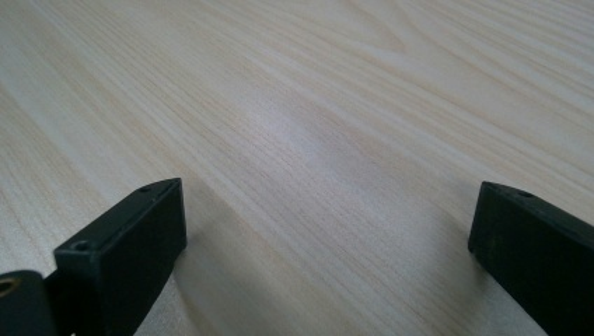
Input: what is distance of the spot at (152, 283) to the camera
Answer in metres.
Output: Roughly 0.068 metres.
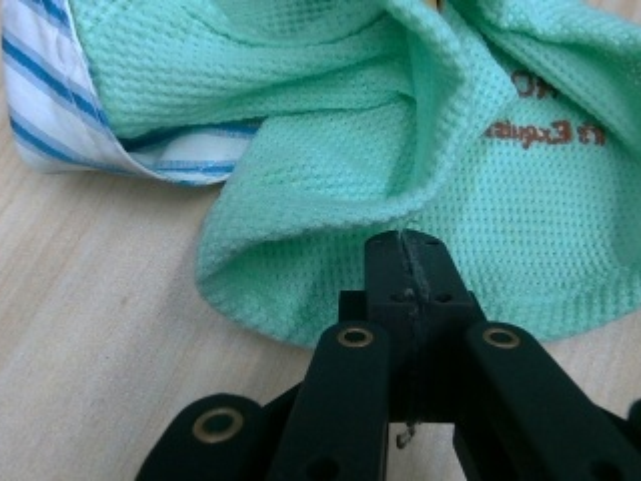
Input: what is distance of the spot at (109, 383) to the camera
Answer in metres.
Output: Roughly 0.107 metres.
